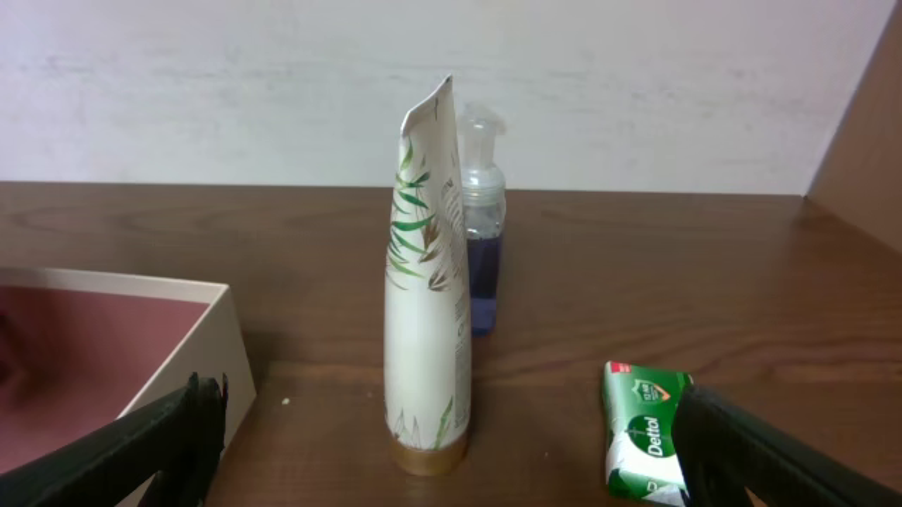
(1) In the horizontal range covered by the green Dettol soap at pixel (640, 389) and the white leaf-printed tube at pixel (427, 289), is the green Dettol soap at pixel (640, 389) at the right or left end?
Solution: right
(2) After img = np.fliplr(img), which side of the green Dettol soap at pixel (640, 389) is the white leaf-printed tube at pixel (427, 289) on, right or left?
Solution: right
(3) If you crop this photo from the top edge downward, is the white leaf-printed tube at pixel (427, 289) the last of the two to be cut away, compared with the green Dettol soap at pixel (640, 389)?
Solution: no
